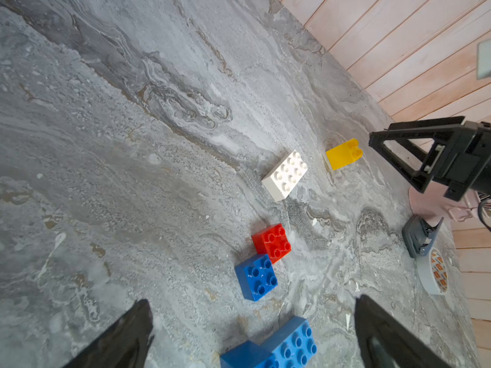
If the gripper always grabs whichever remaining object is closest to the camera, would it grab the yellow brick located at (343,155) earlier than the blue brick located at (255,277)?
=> No.
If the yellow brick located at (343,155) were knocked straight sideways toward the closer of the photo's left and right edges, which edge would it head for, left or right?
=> Right.
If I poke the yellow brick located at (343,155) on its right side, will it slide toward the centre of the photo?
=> Yes.
